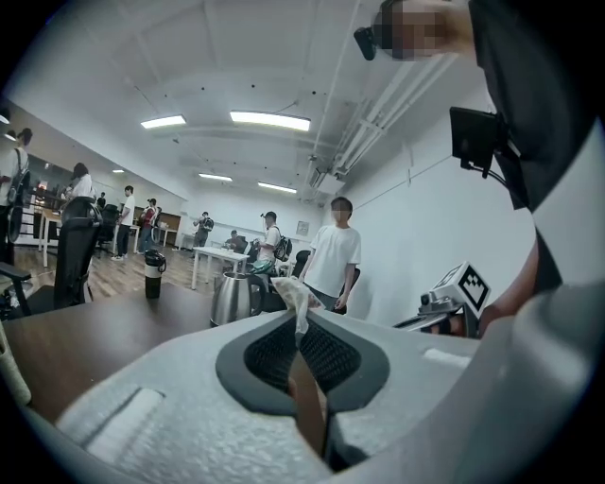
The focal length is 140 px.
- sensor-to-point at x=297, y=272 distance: 180 centimetres
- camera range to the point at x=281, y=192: 521 centimetres
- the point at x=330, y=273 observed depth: 120 centimetres
